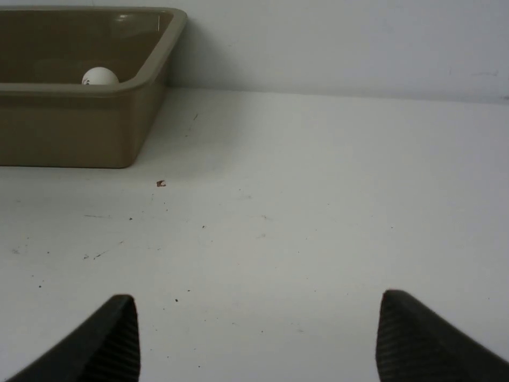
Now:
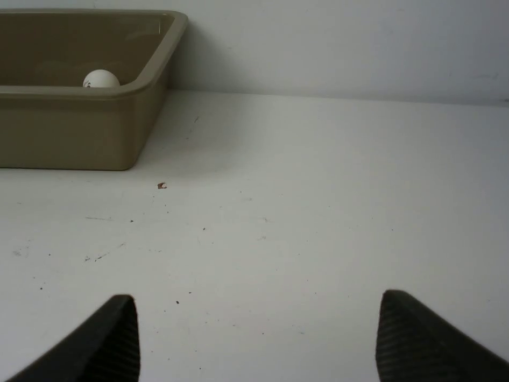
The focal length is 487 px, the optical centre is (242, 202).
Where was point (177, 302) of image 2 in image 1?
[176, 300]
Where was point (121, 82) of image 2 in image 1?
[120, 79]
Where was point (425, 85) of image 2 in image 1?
[425, 83]
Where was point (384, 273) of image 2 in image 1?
[383, 271]
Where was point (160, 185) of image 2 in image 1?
[159, 183]
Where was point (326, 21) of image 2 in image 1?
[326, 19]
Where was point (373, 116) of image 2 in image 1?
[372, 114]
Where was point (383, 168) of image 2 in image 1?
[383, 166]
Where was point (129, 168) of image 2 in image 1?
[128, 166]
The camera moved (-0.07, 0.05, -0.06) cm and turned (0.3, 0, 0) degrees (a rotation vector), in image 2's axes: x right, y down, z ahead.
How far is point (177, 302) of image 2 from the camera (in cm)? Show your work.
Match in image 1: (176, 300)
Lens distortion: small
Without the rotation = (176, 300) rotated by (-0.3, 0, 0) degrees = (176, 303)
Disparity in x = 176 − 177 = -1 px, too small to triangulate
Estimated depth ≈ 31.8 cm
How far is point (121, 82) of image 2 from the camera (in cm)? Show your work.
Match in image 1: (120, 79)
Lens distortion: small
Without the rotation = (120, 79) rotated by (-0.3, 0, 0) degrees = (120, 82)
Disparity in x = 120 − 121 = -1 px, too small to triangulate
Estimated depth ≈ 57.7 cm
